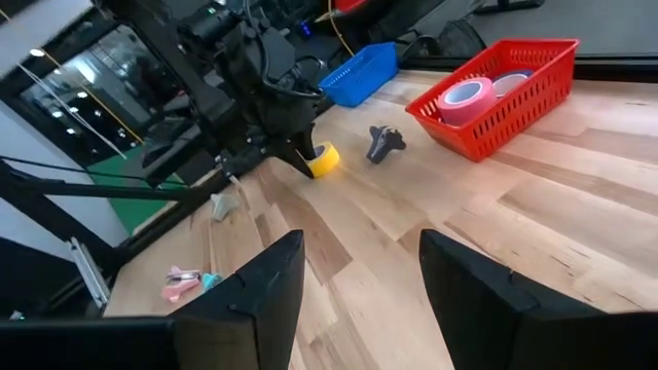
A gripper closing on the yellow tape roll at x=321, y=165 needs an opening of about 5.1 cm.
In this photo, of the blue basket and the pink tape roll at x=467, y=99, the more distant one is the blue basket.
